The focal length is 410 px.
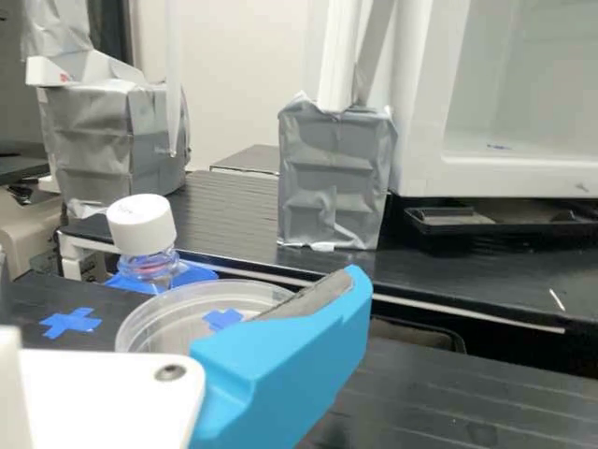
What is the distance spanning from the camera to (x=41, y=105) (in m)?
0.386

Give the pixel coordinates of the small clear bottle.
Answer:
(149, 267)

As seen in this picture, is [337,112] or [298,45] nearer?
[337,112]

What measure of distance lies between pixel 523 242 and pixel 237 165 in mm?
426

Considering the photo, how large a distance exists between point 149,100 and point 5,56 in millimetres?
1003

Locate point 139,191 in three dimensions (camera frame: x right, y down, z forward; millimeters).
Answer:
(-163, -33, 408)

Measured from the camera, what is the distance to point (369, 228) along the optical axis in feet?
1.130

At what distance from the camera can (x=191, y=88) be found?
1.255 metres

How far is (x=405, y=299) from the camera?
0.297 m

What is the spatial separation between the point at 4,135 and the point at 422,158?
126.5 cm

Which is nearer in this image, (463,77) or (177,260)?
(177,260)

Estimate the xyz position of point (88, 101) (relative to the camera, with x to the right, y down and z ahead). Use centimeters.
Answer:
(-19.5, -11.2, 37.4)

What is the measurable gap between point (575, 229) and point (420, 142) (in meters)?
0.166

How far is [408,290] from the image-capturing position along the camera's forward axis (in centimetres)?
29.4

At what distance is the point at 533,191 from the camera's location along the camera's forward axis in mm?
398

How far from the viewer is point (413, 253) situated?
348 mm

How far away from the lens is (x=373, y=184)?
1.086 feet

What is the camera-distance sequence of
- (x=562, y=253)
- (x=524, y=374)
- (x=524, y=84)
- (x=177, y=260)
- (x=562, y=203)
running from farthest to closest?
(x=524, y=84)
(x=562, y=203)
(x=562, y=253)
(x=177, y=260)
(x=524, y=374)
